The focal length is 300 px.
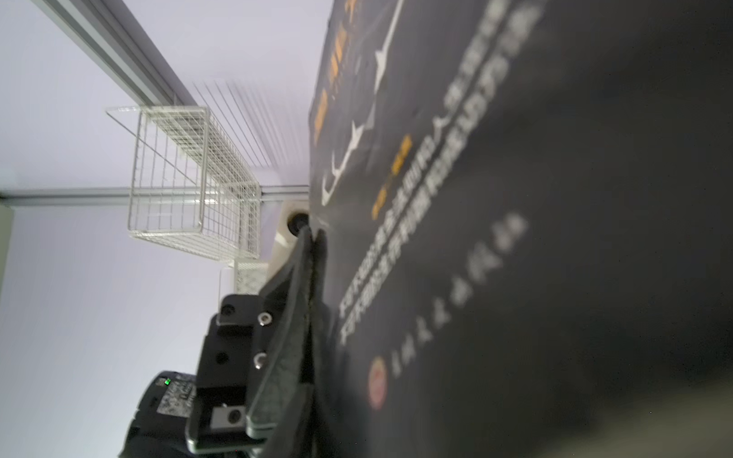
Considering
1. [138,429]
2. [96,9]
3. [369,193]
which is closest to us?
[369,193]

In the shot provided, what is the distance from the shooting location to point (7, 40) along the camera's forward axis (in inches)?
11.21

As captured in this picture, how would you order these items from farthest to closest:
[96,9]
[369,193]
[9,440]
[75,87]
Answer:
[9,440] > [75,87] > [96,9] > [369,193]

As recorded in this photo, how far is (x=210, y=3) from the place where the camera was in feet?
0.888

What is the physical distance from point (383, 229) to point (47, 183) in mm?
913

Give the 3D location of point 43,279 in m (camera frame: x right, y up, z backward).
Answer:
(-0.737, -0.107, -0.665)

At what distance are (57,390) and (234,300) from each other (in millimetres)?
802

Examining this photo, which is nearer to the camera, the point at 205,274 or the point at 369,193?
the point at 369,193

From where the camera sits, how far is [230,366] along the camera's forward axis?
0.512 feet

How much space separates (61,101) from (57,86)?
0.121 ft

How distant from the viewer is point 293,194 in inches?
29.50

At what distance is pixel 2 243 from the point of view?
65.8cm

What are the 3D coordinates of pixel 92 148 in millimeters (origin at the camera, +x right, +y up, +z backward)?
(-473, 130, -502)

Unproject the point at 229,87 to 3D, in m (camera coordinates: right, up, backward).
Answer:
(-0.177, 0.170, -0.382)

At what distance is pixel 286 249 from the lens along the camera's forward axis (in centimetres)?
21.1

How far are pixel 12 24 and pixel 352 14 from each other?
37.5cm

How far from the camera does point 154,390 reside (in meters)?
0.198

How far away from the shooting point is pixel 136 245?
69.2 cm

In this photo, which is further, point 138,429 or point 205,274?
point 205,274

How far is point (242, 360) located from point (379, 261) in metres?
0.128

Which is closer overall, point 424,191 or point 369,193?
point 424,191

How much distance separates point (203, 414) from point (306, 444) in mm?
95

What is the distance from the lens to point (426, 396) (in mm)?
53
